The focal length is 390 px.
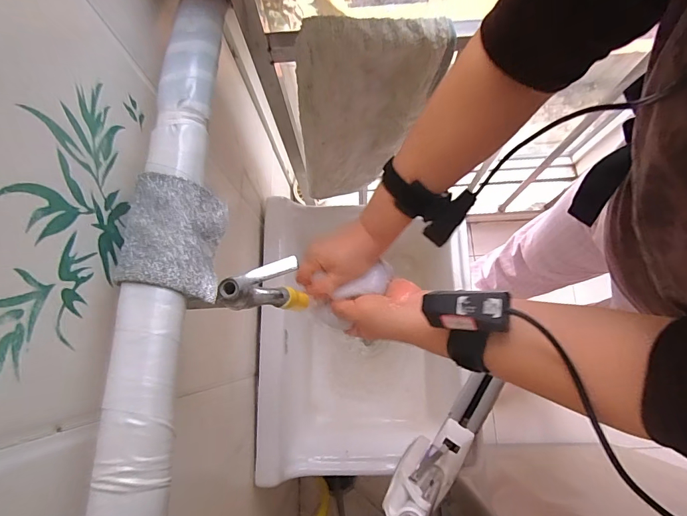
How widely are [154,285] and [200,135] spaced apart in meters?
0.134

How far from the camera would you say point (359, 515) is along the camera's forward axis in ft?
3.772

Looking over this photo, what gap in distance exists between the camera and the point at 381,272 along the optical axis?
1.484ft

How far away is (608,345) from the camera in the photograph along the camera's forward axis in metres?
0.286

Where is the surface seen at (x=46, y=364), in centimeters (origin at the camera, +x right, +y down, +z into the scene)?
(-18.3, 6.6, 24.2)

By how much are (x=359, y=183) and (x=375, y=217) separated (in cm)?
39.7

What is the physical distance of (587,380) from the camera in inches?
11.34

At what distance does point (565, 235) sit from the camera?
25.34 inches

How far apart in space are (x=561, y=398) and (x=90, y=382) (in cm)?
35.7

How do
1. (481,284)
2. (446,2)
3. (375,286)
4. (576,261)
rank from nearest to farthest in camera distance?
(375,286), (576,261), (481,284), (446,2)

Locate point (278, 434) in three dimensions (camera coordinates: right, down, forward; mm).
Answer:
(-150, 408, 907)

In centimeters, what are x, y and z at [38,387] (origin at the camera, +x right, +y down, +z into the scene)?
(-18.4, 7.9, 23.7)

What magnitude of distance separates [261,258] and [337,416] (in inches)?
17.87

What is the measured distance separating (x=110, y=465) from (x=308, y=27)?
0.474 meters

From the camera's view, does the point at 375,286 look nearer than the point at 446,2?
Yes

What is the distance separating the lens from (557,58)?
301 mm

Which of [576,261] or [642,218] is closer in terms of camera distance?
[642,218]

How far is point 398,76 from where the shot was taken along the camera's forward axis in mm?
537

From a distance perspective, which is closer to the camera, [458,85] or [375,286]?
[458,85]

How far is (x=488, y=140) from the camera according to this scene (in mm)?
370

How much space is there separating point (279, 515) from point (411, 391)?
0.567 meters

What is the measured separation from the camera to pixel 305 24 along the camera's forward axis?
0.473 m

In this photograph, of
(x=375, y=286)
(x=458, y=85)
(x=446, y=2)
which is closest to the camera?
(x=458, y=85)
